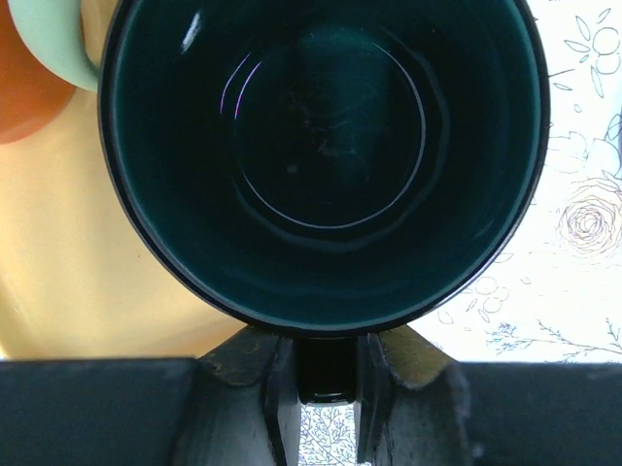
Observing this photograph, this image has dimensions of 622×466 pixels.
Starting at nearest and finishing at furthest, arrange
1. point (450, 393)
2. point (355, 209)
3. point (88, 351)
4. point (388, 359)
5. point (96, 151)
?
1. point (450, 393)
2. point (388, 359)
3. point (355, 209)
4. point (96, 151)
5. point (88, 351)

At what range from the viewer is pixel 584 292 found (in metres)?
0.177

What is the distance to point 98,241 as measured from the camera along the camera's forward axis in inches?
7.08

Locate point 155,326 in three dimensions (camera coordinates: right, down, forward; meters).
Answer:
(-0.068, 0.041, 0.187)

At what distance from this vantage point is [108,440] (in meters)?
0.031

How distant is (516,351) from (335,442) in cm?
9.5

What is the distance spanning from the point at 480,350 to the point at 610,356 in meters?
0.062

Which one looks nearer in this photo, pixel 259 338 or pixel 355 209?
pixel 259 338

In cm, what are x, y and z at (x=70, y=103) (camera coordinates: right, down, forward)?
(-9.3, -5.0, 16.8)

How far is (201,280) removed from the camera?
0.287ft

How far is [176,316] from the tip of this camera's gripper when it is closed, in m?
0.078

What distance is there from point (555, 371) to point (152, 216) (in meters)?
0.077

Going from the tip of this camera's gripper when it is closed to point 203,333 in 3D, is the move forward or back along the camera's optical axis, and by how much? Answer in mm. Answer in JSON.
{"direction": "forward", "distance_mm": 37}

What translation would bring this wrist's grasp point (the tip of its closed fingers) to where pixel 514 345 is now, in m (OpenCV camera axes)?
(0.085, 0.031, 0.035)

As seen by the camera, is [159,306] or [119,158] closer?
[119,158]

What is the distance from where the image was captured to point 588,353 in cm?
18.5

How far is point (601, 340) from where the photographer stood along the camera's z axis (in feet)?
0.594

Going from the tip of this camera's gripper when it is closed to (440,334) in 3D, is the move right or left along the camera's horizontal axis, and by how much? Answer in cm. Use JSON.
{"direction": "right", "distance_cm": 5.0}

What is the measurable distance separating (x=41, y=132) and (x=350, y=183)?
0.422 ft

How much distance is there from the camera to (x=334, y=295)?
99 mm

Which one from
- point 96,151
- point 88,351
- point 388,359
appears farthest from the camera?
point 88,351

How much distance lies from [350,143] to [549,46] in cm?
9.8

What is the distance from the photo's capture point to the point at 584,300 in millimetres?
177

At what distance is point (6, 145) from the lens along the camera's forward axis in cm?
17.3

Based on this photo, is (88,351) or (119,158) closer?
(119,158)

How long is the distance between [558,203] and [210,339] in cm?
16.0

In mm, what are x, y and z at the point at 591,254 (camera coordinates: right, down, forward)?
(122, 10, 173)
